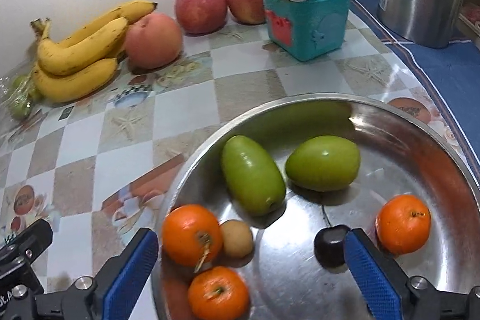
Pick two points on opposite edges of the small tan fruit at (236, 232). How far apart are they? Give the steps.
True span ≈ 2.5 cm
Edge pixels: (235, 219), (240, 257)
Span in the image = √((240 − 235)² + (257 − 219)²) = 38 px
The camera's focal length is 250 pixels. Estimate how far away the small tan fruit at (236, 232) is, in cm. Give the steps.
Distance from the camera = focal length × true span ÷ span in the image = 250 × 2.5 ÷ 38 = 16.4 cm
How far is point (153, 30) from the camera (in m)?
0.244
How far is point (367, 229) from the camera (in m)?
0.164
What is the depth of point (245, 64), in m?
0.265
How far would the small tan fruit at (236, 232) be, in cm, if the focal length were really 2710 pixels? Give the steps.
Distance from the camera = focal length × true span ÷ span in the image = 2710 × 2.5 ÷ 38 = 178.3 cm
